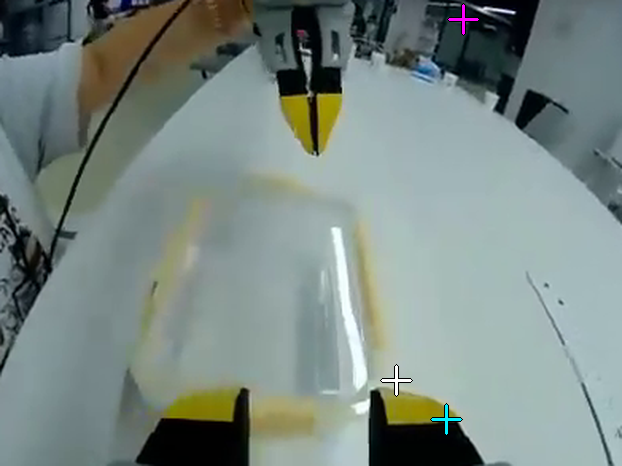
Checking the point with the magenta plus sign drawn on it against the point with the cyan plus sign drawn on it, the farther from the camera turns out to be the point with the magenta plus sign drawn on it.
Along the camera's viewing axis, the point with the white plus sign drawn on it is 24.5 centimetres out.
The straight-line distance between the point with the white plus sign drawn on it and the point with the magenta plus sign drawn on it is 564.5 centimetres.
